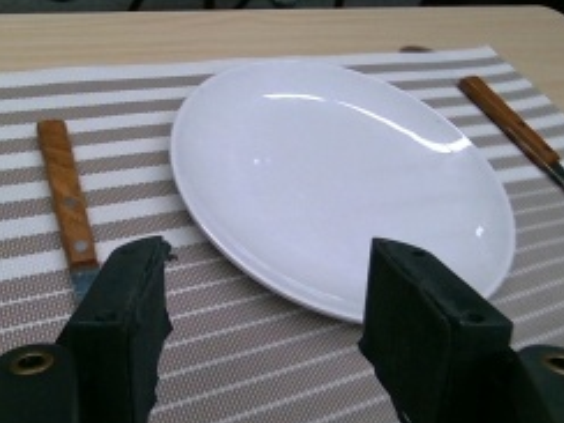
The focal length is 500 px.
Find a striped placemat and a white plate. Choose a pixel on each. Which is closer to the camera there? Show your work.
Striped placemat: at (292, 382), depth ≈ 22.0 cm
White plate: at (338, 174), depth ≈ 30.0 cm
Comparison: 22.0 < 30.0
Closer to the camera: striped placemat
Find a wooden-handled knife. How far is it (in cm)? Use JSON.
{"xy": [63, 195], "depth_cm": 23.9}
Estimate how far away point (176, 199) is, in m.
0.269
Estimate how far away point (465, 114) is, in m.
0.376
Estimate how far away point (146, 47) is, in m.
0.348
